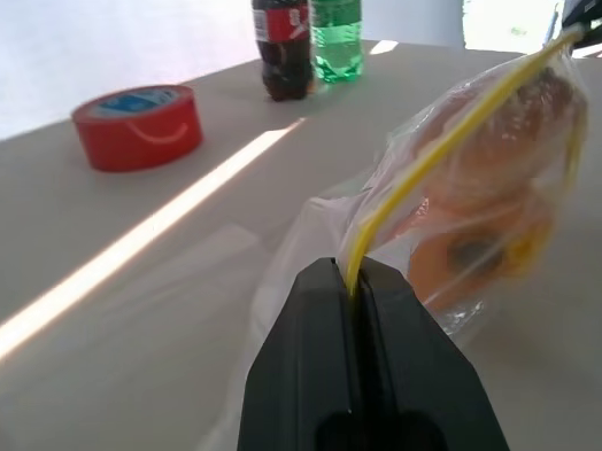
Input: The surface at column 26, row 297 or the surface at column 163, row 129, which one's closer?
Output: The surface at column 26, row 297
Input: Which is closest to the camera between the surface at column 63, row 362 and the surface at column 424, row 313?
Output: The surface at column 424, row 313
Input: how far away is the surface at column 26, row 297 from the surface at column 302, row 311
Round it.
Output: 10 inches
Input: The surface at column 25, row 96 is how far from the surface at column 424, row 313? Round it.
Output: 29 inches
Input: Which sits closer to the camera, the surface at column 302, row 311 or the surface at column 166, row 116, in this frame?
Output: The surface at column 302, row 311
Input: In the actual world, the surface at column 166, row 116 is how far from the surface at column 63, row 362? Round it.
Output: 11 inches
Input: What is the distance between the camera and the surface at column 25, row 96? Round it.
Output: 25 inches
